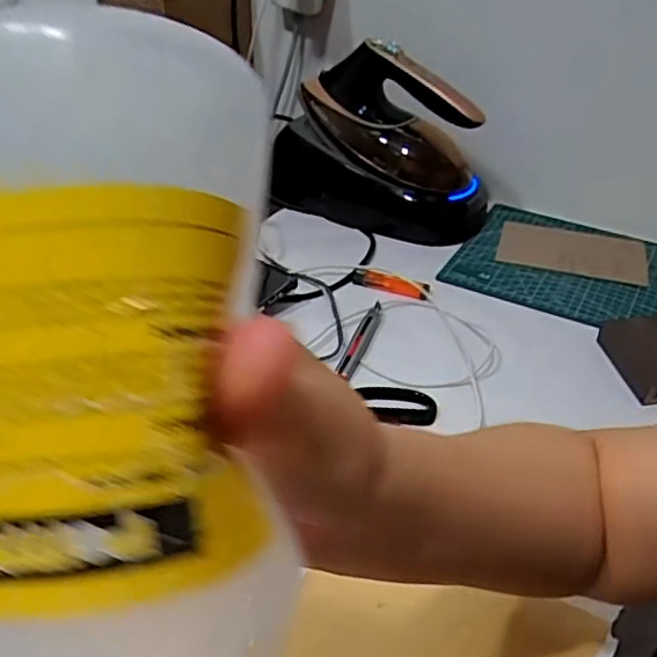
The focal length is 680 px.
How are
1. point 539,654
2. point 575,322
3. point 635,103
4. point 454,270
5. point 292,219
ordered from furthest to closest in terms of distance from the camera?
point 635,103 → point 292,219 → point 454,270 → point 575,322 → point 539,654

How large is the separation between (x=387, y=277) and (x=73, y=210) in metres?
0.657

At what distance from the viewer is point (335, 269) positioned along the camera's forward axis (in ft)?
2.570

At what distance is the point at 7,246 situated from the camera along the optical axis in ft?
0.361

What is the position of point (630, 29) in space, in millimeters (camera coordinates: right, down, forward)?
(406, -401, 906)

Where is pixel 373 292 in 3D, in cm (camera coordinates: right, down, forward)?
(5.0, -3.9, 74.1)

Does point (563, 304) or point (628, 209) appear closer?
point (563, 304)

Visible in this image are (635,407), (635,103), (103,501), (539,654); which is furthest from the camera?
(635,103)

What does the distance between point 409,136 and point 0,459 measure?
0.793m

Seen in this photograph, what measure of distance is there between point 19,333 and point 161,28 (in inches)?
2.44

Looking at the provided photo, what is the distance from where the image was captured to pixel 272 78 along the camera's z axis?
1.012 meters

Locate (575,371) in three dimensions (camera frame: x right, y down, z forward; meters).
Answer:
(0.239, 0.041, 0.647)

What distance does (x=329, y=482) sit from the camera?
0.178 metres

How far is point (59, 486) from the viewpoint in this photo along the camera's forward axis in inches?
4.29

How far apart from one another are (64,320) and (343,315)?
23.88 inches

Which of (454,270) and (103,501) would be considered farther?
(454,270)

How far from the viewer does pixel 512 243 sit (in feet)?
2.731

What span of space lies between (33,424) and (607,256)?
2.683 ft

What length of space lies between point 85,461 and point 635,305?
719 mm

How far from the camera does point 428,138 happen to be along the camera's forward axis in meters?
0.850

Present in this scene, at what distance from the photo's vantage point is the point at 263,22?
3.055 feet

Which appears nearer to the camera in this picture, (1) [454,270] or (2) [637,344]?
(2) [637,344]

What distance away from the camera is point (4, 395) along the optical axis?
0.110 m
